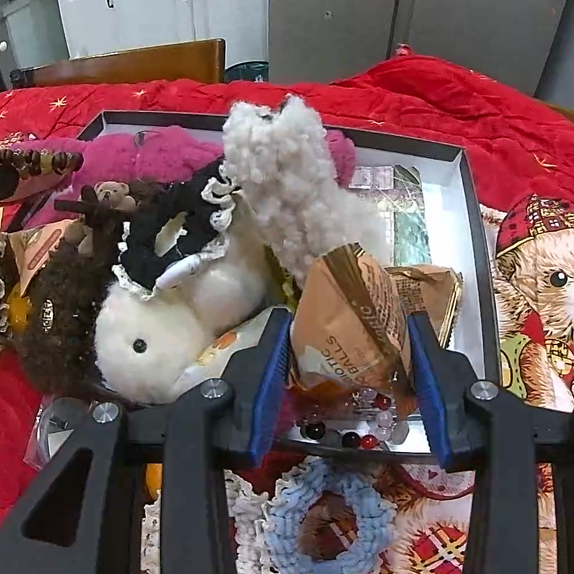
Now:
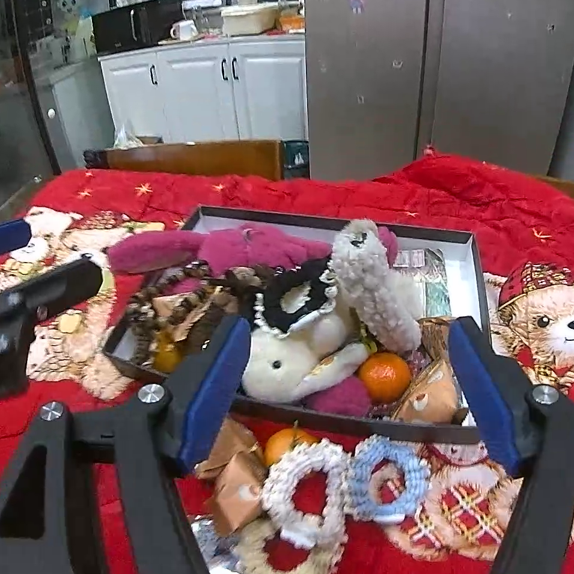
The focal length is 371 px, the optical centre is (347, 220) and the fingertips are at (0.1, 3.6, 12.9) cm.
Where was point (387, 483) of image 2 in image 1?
[330, 525]
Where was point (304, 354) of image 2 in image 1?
[186, 328]
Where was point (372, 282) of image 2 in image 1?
[297, 189]
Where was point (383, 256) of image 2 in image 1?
[323, 148]
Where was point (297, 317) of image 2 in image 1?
[166, 264]
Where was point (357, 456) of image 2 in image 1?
[279, 497]
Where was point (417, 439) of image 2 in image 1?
[377, 459]
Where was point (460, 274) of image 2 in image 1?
[441, 203]
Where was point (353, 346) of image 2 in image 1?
[271, 313]
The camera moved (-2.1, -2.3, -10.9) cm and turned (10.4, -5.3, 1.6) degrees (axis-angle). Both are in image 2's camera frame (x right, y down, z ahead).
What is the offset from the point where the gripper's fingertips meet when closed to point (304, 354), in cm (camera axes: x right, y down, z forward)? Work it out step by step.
Same point in image 1: (186, 328)
Lens distortion: too large to triangulate
Depth ≈ 23.4 cm
Right of the camera ≈ -2.9 cm
Down from the camera ≈ 8.9 cm
From the fingertips = (right, down, depth) - fingertips = (-2.9, 8.9, 23.4) - (0.1, 3.6, 12.9) = (-3.0, 5.3, 10.5) cm
Between the fingers? no
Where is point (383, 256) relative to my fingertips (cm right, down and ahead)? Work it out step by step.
Same point in image 1: (323, 148)
Lens distortion: small
Corrected for the turn = (323, 148) rotated by (-10.4, 5.3, -1.6) degrees = (357, 217)
Parallax in y = 217 - 256 = -39 px
Pixels from centre = 217 - 220 = -3 px
Depth = (focal length * move down - pixels from centre * move ahead) / parallax = (371 * (-2.3) - (-3) * (-10.9)) / (-39) = (-853.3 - 32.7) / (-39) = -886 / (-39) = 22.7 cm
Right of the camera = (x - centre x) * depth / focal length = (383 - 347) * 22.7 / 371 = 2.2 cm
Down from the camera = (y - centre y) * depth / focal length = (256 - 220) * 22.7 / 371 = 2.2 cm
From the fingertips = (right, down, depth) - fingertips = (2.2, 2.2, 22.7) - (0.1, 3.6, 12.9) = (2.1, -1.4, 9.8) cm
Between the fingers? no
